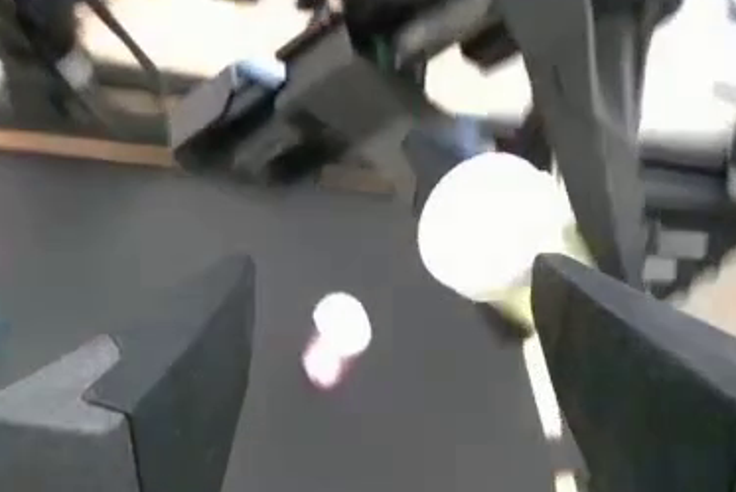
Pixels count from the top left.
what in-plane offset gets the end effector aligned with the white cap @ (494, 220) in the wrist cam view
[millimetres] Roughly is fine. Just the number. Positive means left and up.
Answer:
(-22, +2)
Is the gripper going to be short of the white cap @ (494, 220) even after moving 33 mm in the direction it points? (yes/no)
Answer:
no
